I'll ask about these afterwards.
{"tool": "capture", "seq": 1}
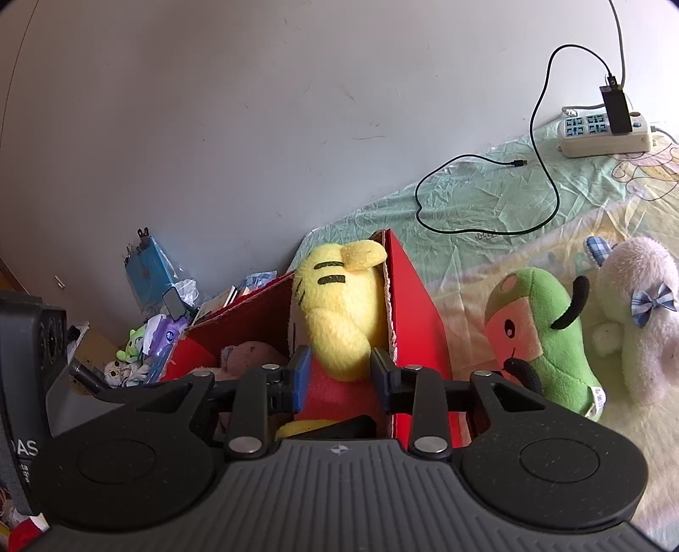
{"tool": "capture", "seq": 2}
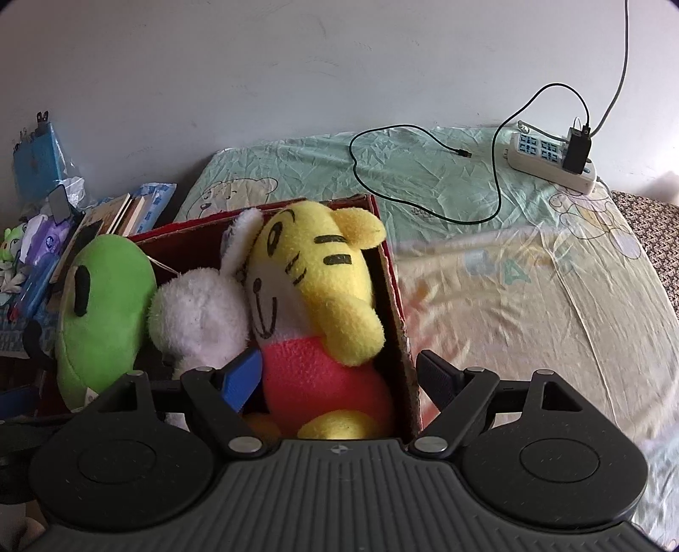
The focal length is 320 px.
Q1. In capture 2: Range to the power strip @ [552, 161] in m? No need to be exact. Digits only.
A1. 0.41

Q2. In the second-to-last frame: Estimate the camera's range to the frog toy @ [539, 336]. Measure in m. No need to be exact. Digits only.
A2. 0.17

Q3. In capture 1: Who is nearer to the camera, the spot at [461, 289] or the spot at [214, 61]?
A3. spot at [461, 289]

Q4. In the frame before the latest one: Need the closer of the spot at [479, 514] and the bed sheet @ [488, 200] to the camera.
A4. spot at [479, 514]

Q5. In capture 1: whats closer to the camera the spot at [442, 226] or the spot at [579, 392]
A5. spot at [579, 392]

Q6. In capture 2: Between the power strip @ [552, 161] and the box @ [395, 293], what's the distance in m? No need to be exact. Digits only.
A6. 0.43

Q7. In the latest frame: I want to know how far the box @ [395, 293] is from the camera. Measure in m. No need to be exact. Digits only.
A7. 0.18

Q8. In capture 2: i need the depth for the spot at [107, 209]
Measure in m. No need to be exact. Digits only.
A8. 0.50

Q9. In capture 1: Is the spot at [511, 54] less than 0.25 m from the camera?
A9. no

